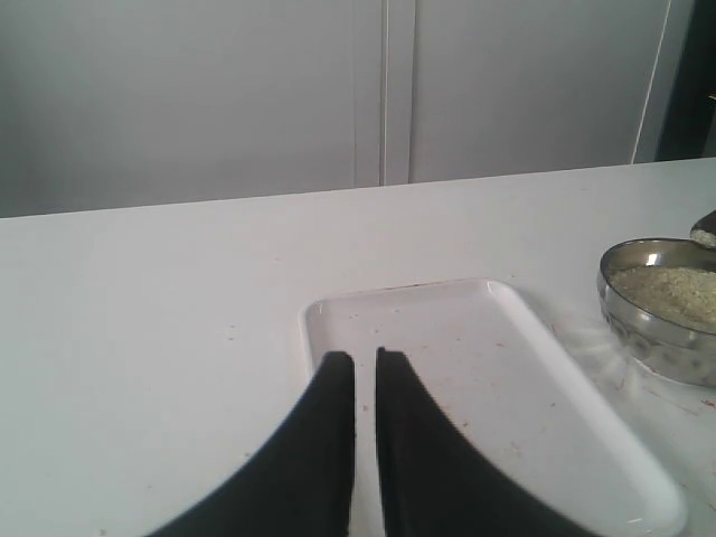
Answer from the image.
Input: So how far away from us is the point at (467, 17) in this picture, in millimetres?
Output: I'd say 895 mm.
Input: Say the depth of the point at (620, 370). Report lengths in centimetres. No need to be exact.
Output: It's 43 cm away.
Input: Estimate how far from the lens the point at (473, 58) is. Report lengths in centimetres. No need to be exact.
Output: Close to 93 cm.
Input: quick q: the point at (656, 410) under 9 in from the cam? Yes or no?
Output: no
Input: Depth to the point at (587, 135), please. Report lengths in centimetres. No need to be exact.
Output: Somewhere near 105 cm.
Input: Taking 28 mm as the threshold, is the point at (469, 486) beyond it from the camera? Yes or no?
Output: yes
